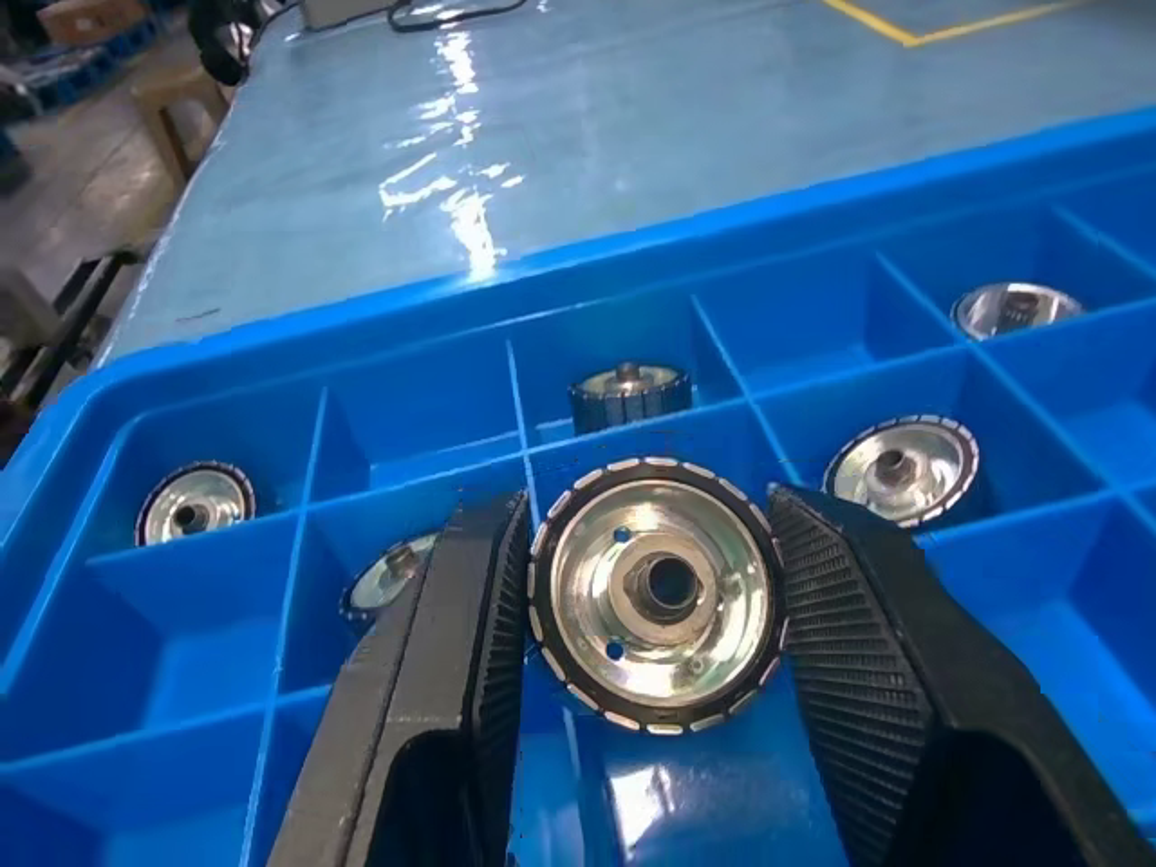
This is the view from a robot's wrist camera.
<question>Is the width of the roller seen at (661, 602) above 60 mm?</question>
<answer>Nope</answer>
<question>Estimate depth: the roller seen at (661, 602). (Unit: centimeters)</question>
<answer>9.5</answer>
